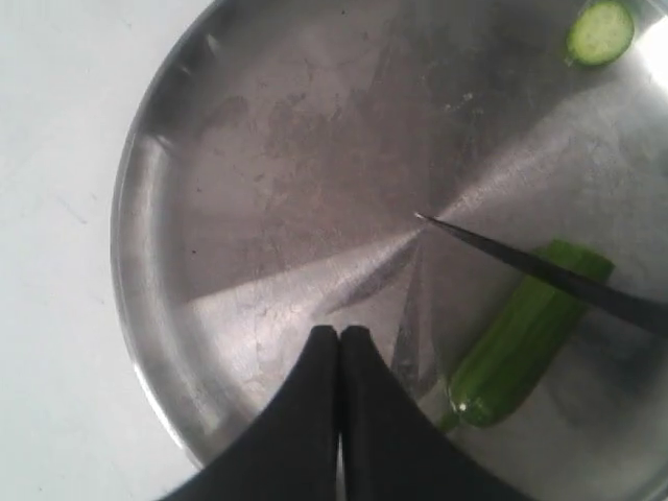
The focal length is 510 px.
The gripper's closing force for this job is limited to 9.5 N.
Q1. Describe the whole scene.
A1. A round, shiny metal dish rests on a pale surface, with a thick piece of green vegetable and a small round slice in it. A thin, dark, pointed object reaches in from the right above the green piece. A dark gripper shape is at the bottom edge of the view.

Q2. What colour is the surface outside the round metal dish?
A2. The surface is white or very pale grey.

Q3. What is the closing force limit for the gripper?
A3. 9.5 N

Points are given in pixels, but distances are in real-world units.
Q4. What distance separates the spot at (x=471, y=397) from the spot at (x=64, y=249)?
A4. 0.184 m

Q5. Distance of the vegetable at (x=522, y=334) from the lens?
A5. 0.198 m

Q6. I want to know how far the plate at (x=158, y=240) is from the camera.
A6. 0.228 m

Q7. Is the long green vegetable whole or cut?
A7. Cut

